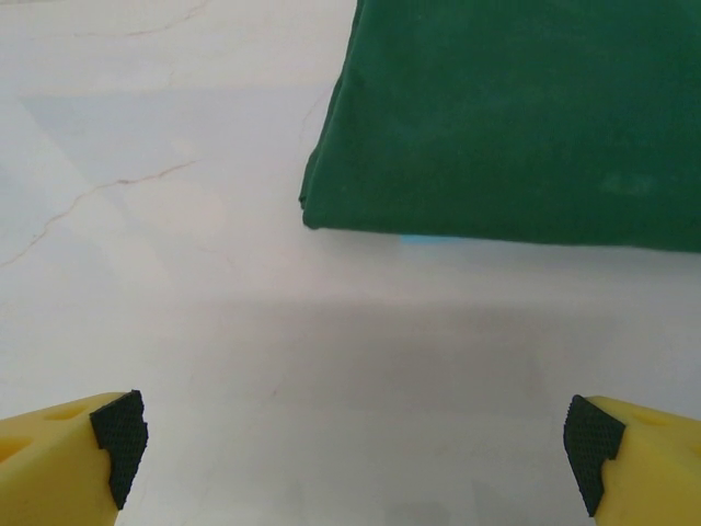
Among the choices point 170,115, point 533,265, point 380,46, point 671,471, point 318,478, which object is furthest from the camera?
point 170,115

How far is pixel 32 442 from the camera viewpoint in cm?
6.9

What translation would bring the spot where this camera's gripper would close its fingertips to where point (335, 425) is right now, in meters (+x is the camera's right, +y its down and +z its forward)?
(-0.006, 0.029, 0.070)

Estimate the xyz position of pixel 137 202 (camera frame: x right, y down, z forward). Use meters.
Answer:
(-0.119, -0.034, 0.240)

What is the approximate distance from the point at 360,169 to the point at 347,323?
0.068 meters

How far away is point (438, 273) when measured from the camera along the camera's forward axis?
0.641 ft

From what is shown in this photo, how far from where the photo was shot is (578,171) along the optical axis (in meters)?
0.170

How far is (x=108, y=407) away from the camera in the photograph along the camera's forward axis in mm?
82

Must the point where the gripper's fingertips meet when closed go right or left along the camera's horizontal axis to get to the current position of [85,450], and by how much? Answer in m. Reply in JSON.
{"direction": "left", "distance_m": 0.048}

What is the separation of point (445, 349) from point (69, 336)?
0.558 ft

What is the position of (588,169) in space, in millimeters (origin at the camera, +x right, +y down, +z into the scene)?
(96, -37, 170)

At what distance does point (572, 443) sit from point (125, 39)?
0.401 meters

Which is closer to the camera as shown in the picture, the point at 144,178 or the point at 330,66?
the point at 144,178

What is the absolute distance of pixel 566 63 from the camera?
0.203 meters

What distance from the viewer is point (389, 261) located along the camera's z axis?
202mm

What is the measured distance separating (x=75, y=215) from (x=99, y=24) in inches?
8.62

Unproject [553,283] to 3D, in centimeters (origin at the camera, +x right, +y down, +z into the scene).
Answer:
(8.9, 0.9, 18.7)

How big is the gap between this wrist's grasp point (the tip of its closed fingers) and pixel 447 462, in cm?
7.8

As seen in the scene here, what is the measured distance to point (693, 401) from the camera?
0.155 metres

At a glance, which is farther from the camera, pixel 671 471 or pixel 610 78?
pixel 610 78

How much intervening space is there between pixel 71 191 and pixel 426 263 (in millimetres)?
210

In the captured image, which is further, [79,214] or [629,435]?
[79,214]

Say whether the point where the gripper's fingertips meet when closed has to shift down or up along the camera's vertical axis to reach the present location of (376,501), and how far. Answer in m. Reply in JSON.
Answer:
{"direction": "down", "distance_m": 0.049}

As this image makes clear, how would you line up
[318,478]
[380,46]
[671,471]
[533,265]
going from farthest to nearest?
[380,46]
[533,265]
[318,478]
[671,471]

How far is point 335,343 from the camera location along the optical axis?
182mm

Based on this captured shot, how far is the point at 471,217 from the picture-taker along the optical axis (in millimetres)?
175

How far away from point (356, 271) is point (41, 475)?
14.8 cm
